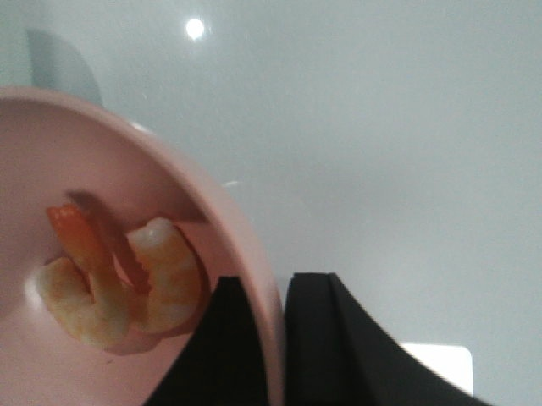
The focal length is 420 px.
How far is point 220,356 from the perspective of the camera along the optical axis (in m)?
0.081

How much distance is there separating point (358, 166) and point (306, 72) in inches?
2.28

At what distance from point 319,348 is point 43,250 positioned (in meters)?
0.117

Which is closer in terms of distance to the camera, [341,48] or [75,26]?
[341,48]

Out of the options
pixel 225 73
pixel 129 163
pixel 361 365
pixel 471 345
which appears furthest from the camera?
pixel 225 73

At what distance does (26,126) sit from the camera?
12.1 cm

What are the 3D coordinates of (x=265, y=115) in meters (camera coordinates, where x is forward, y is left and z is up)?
(0.225, 0.002, 0.042)

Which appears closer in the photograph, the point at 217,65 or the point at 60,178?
the point at 60,178

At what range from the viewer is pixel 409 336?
0.210m

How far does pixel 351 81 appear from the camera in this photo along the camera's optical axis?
22.0cm

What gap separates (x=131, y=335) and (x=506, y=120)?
0.649ft

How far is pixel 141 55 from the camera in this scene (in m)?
0.240

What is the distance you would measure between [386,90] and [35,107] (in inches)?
6.46

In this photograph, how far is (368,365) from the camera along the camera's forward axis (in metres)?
0.075

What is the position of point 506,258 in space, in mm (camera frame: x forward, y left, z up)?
(205, -115, -32)

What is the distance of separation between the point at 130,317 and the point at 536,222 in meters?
0.190

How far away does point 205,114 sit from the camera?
231 millimetres

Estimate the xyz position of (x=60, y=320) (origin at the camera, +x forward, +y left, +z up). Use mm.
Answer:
(155, 77, -47)

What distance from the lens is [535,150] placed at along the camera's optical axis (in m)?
0.205

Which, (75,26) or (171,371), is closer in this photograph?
(171,371)

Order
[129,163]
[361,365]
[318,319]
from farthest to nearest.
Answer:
1. [129,163]
2. [318,319]
3. [361,365]

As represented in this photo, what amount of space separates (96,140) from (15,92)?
0.026 metres

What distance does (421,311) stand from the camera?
8.25 inches
